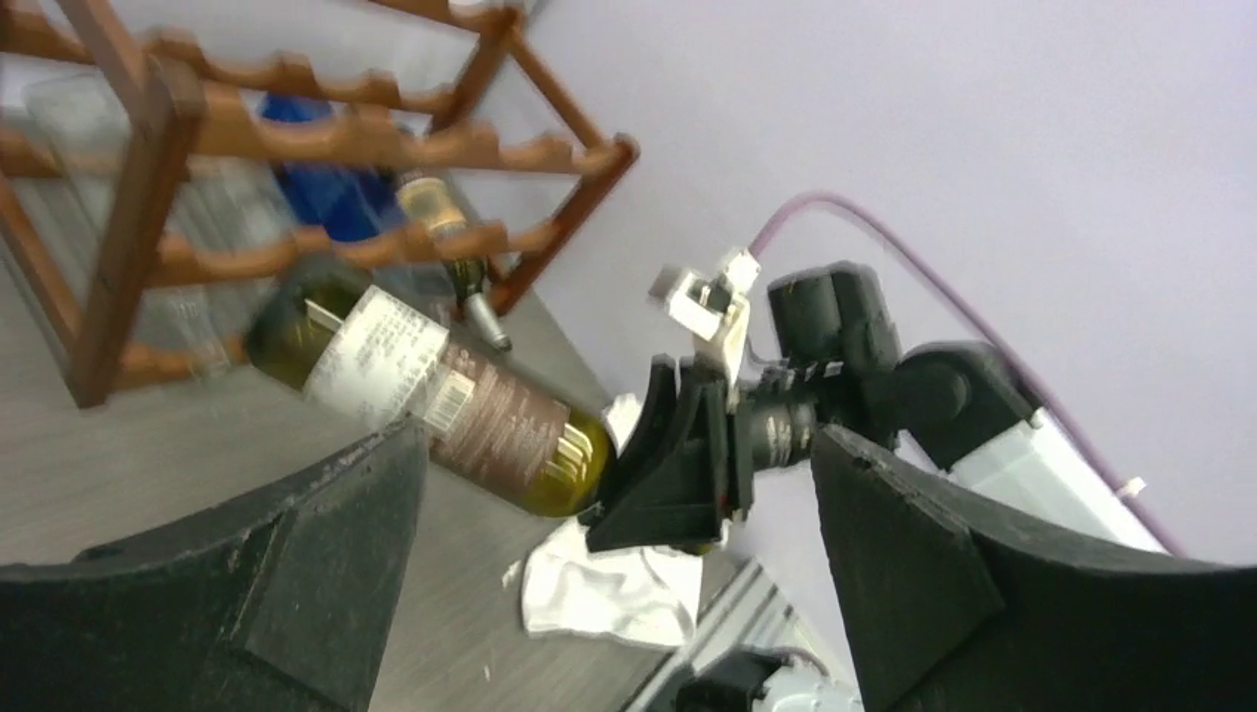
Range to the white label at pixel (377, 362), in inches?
Approx. 12.4 inches.

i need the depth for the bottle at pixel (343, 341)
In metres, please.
Approx. 0.310 metres.

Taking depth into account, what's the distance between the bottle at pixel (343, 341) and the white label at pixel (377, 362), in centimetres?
Approx. 1.9 centimetres.

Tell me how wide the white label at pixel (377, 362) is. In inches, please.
Approx. 1.8 inches.

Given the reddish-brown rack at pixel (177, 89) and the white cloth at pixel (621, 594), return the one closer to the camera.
The reddish-brown rack.

